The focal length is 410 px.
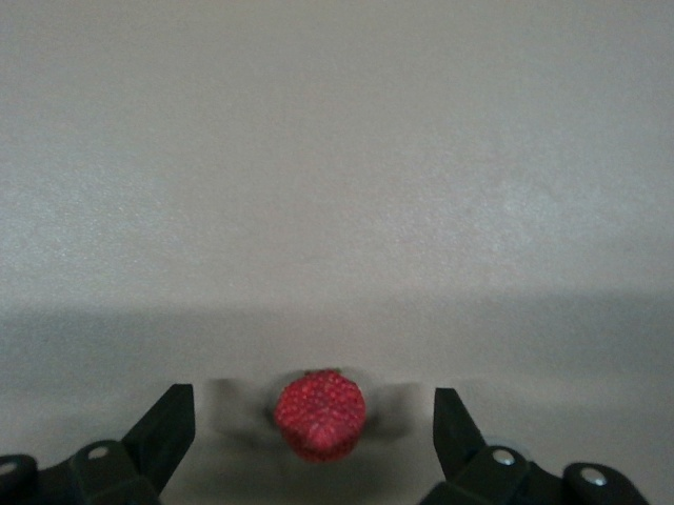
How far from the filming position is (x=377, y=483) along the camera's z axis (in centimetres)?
15.8

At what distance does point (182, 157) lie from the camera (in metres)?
0.16

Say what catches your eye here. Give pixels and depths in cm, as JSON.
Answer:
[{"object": "strawberry", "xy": [319, 413], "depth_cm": 13.6}]

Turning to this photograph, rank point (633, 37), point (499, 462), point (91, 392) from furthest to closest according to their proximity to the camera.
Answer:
point (633, 37)
point (91, 392)
point (499, 462)

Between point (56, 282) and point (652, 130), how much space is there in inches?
9.86

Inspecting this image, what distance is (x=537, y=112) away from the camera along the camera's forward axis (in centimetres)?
17.0

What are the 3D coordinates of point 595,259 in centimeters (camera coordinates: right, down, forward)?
(10.6, 0.1, 16.8)

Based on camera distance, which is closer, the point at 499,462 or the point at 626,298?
the point at 499,462

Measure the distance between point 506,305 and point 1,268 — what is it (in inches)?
7.72

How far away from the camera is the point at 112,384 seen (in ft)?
0.50

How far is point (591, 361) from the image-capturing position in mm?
166

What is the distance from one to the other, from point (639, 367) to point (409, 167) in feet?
0.41

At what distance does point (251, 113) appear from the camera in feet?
0.54

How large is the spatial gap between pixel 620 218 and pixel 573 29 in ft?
0.27

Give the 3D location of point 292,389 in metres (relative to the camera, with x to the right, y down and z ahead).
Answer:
(-0.017, 0.047, 0.144)

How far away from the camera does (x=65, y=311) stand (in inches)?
6.04

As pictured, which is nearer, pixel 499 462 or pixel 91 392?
pixel 499 462

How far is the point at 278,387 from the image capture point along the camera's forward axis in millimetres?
158
